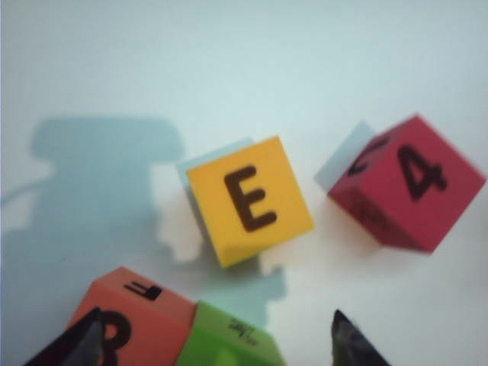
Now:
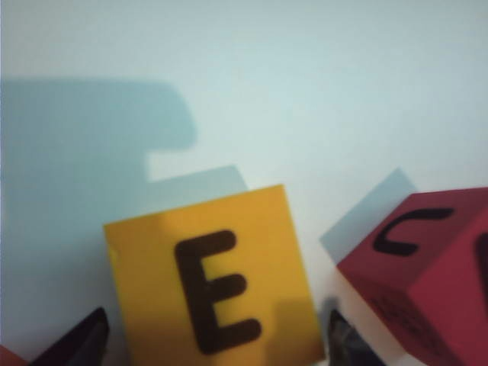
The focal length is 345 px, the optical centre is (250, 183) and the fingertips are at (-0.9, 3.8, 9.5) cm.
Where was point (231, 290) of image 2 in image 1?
[257, 197]
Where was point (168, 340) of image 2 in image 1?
[228, 227]
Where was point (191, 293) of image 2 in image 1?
[236, 201]
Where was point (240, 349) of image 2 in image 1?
[266, 228]
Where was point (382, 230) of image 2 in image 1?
[354, 163]
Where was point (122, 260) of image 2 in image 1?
[198, 188]
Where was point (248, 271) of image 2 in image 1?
[265, 186]
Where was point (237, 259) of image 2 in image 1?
[258, 180]
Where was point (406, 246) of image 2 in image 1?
[363, 166]
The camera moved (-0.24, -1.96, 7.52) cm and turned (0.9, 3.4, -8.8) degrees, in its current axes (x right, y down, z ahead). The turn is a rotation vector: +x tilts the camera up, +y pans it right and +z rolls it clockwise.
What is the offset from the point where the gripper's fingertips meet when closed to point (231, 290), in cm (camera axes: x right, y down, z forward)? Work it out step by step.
In image 1: (257, 197)
Lens distortion: small
Corrected for the turn = (257, 197) rotated by (-0.9, -3.4, 8.8) degrees = (234, 202)
Shift in y = 202 - 290 = -88 px
Pixels from centre = 202 - 183 = 19 px
Depth = (focal length * move down - pixels from centre * move ahead) / shift = (345 * (-1.96) - 19 * 7.52) / (-88) = (-676.2 - 142.88) / (-88) = -819.08 / (-88) = 9.3 cm
Right of the camera = (x - centre x) * depth / focal length = (231 - 250) * 9.3 / 345 = -0.5 cm
Down from the camera = (y - centre y) * depth / focal length = (290 - 183) * 9.3 / 345 = 2.9 cm
Offset = (right, down, depth) - fingertips = (-0.5, 2.9, 9.3) - (-0.9, 3.8, 9.5) = (0.4, -0.9, -0.2) cm
If I closed now, would that point be between the fingertips? yes
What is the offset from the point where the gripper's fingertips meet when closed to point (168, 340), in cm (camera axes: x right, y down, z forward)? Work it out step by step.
In image 1: (228, 227)
Lens distortion: small
Corrected for the turn = (228, 227) rotated by (-0.9, -3.4, 8.8) degrees = (200, 227)
Shift in y = 227 - 340 = -113 px
Pixels from centre = 227 - 183 = 44 px
Depth = (focal length * move down - pixels from centre * move ahead) / shift = (345 * (-1.96) - 44 * 7.52) / (-113) = (-676.2 - 330.88) / (-113) = -1007.08 / (-113) = 8.9 cm
Right of the camera = (x - centre x) * depth / focal length = (168 - 250) * 8.9 / 345 = -2.1 cm
Down from the camera = (y - centre y) * depth / focal length = (340 - 183) * 8.9 / 345 = 4.1 cm
Offset = (right, down, depth) - fingertips = (-2.1, 4.1, 8.9) - (-0.9, 3.8, 9.5) = (-1.2, 0.3, -0.6) cm
If I closed now, would that point be between the fingertips? yes
